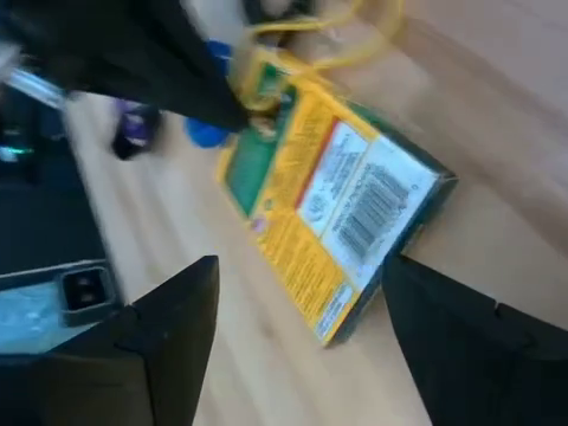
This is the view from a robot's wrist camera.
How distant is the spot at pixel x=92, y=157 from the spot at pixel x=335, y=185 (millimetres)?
371 mm.

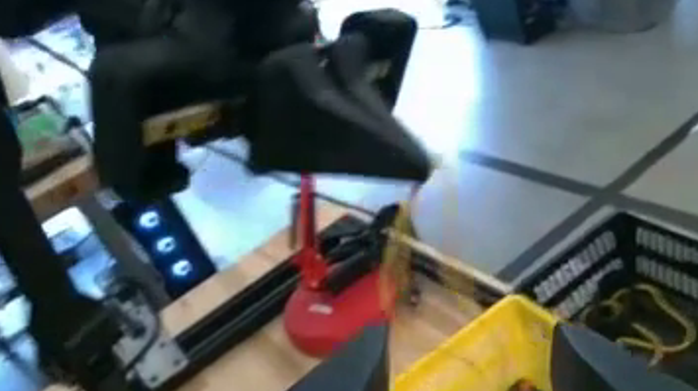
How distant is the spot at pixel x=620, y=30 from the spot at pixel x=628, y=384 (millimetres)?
3600 mm.

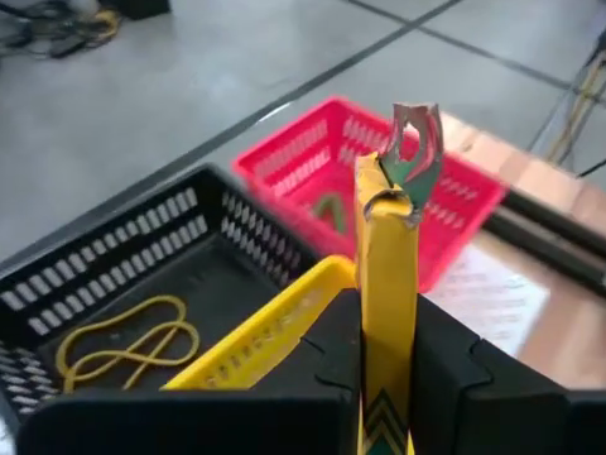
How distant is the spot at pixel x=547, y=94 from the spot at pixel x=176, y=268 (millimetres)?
2530 mm.

